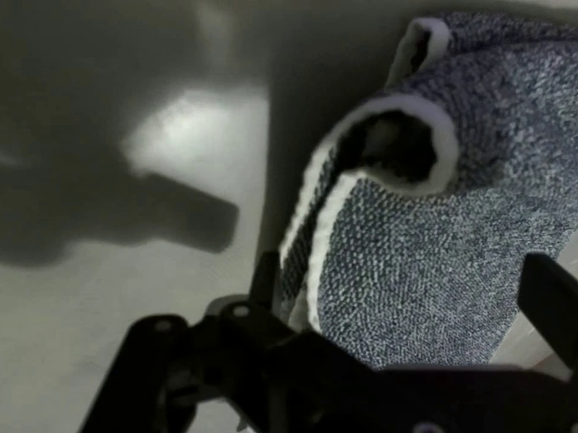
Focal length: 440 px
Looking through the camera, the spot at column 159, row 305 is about 0.173 m away.
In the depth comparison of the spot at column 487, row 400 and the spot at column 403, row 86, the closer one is the spot at column 487, row 400.
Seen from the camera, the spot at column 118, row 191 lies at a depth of 0.136 m.
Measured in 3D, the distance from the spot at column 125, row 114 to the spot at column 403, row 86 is 0.080 m.
